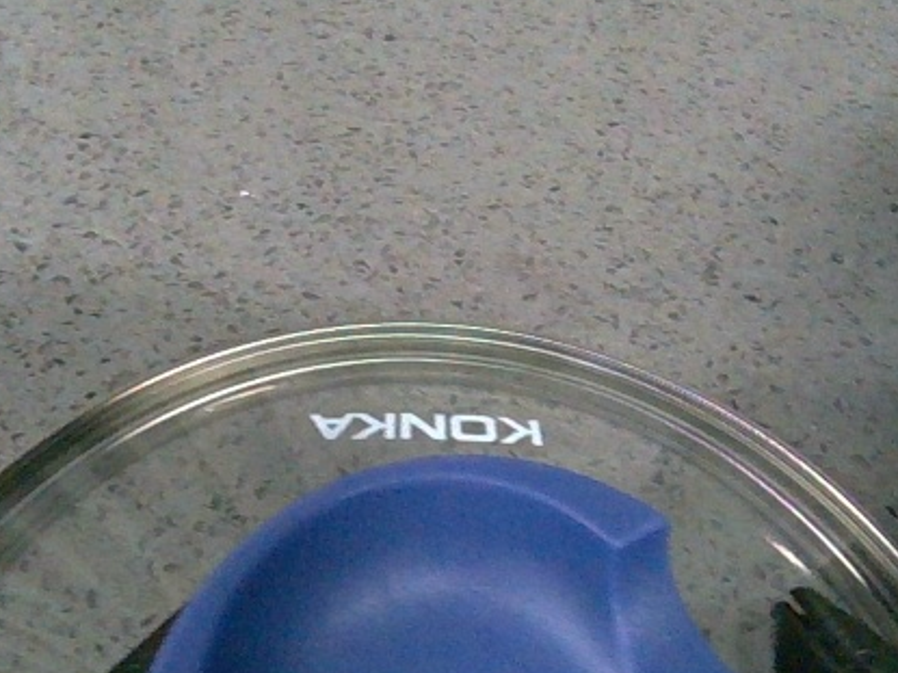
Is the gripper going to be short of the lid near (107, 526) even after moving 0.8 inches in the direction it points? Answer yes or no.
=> yes
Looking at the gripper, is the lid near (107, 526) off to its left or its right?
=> left
